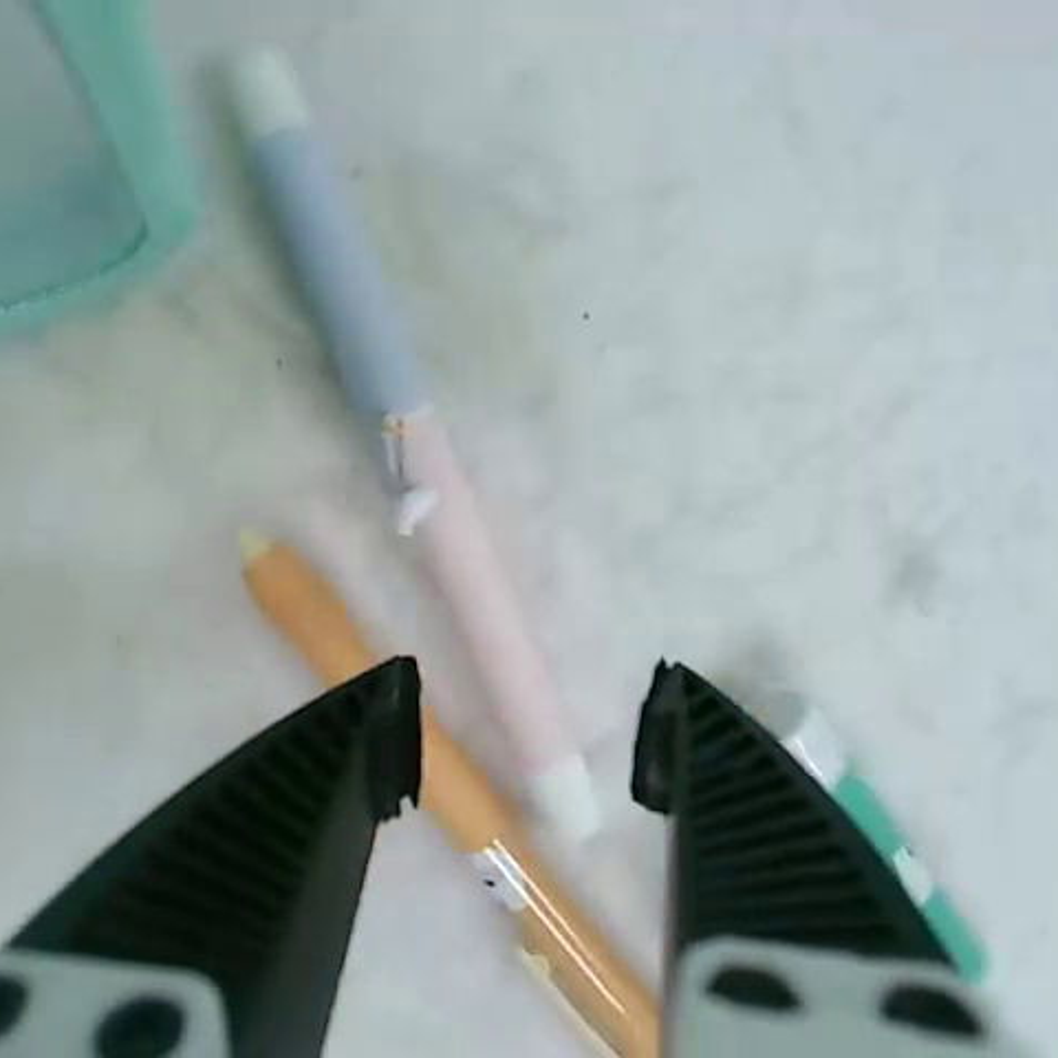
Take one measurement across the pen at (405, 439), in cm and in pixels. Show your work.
Physical size ~ 14.6 cm
Edge pixels: (244, 57), (575, 840)
Size in the image = sqrt((575 - 244)**2 + (840 - 57)**2) = 850 px
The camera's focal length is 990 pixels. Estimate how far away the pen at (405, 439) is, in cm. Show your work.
Distance from the camera = focal length * physical size / size in the image = 990 * 14.6 / 850 = 17.0 cm
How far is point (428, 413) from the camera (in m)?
0.17
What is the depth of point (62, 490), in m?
0.16
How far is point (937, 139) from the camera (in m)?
0.18
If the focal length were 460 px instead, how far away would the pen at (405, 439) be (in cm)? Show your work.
Distance from the camera = focal length * physical size / size in the image = 460 * 14.6 / 850 = 7.9 cm
